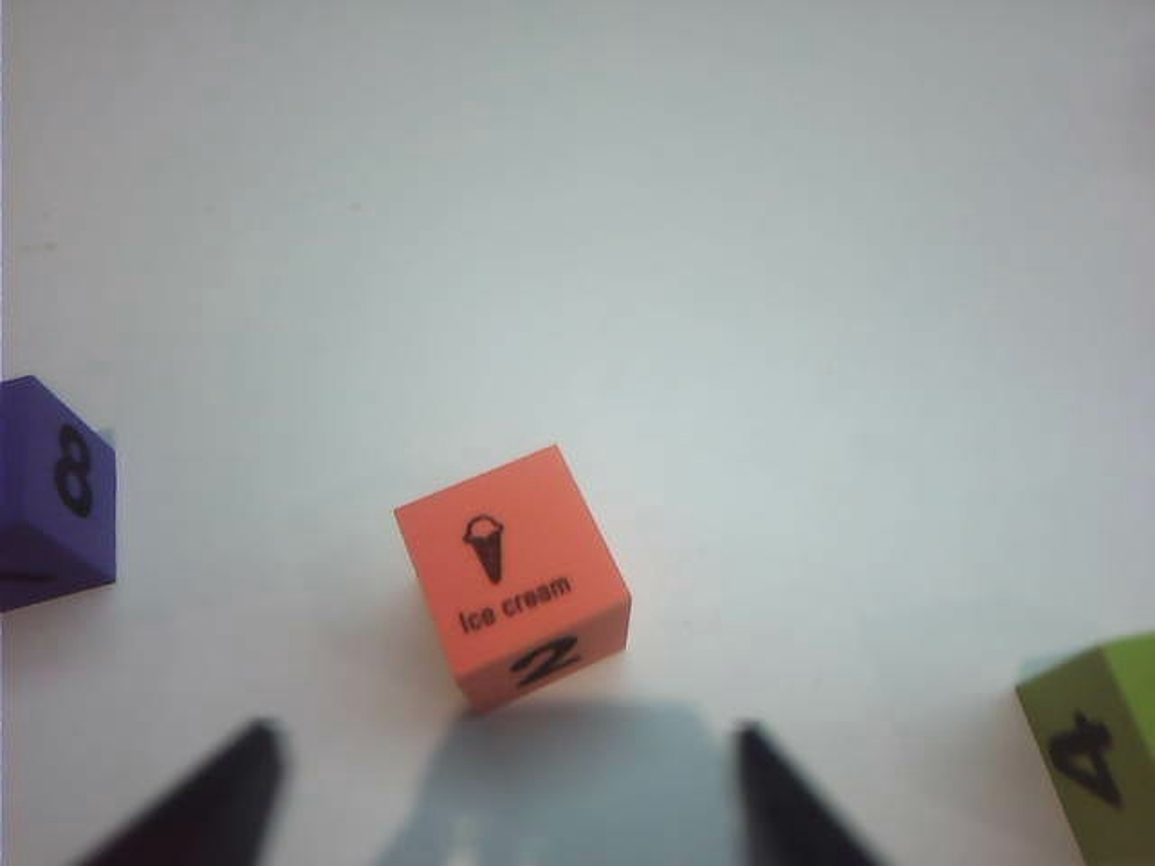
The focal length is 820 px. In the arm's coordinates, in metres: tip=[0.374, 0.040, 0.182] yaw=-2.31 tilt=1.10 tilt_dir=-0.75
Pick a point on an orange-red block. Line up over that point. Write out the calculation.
Orange-red block: at (527, 596)
Where the gripper would land: (544, 861)
Error right in the image: about -0.006 m
Error up in the image: about 0.057 m
Image right, in the arm's axes = (cos(yaw), sin(yaw)) = (cos(-2.31), sin(-2.31)) = (-0.674, -0.739)
Image up, in the arm's axes = (-sin(yaw), cos(yaw)) = (0.739, -0.674)
Move = error right * image right + error up * image up = -0.006 * (-0.674, -0.739) + 0.057 * (0.739, -0.674) = (0.046, -0.034) m
Goal = tip + move = (0.374, 0.040) + (0.046, -0.034) = (0.420, 0.006) m
Length of the move = sqrt(0.046^2 + (-0.034)^2) = 0.057 m
Already lined up (within 0.02 m)? 0.057 >= 0.02, so no
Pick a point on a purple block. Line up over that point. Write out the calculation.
Purple block: at (58, 468)
Where the gripper would land: (544, 861)
Error right in the image: about -0.154 m
Error up in the image: about 0.101 m
Image right, in the arm's axes = (cos(yaw), sin(yaw)) = (cos(-2.31), sin(-2.31)) = (-0.674, -0.739)
Image up, in the arm's axes = (-sin(yaw), cos(yaw)) = (0.739, -0.674)
Move = error right * image right + error up * image up = -0.154 * (-0.674, -0.739) + 0.101 * (0.739, -0.674) = (0.178, 0.046) m
Goal = tip + move = (0.374, 0.040) + (0.178, 0.046) = (0.552, 0.086) m
Length of the move = sqrt(0.178^2 + 0.046^2) = 0.184 m
Already lined up (within 0.02 m)? 0.184 >= 0.02, so no
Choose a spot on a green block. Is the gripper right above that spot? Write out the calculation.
Green block: at (1089, 708)
Where the gripper would land: (544, 861)
Error right in the image: about 0.144 m
Error up in the image: about 0.037 m
Image right, in the arm's axes = (cos(yaw), sin(yaw)) = (cos(-2.31), sin(-2.31)) = (-0.674, -0.739)
Image up, in the arm's axes = (-sin(yaw), cos(yaw)) = (0.739, -0.674)
Move = error right * image right + error up * image up = 0.144 * (-0.674, -0.739) + 0.037 * (0.739, -0.674) = (-0.070, -0.131) m
Goal = tip + move = (0.374, 0.040) + (-0.070, -0.131) = (0.304, -0.091) m
Length of the move = sqrt((-0.070)^2 + (-0.131)^2) = 0.149 m
Lined up (within 0.02 m)? 0.149 >= 0.02, so no
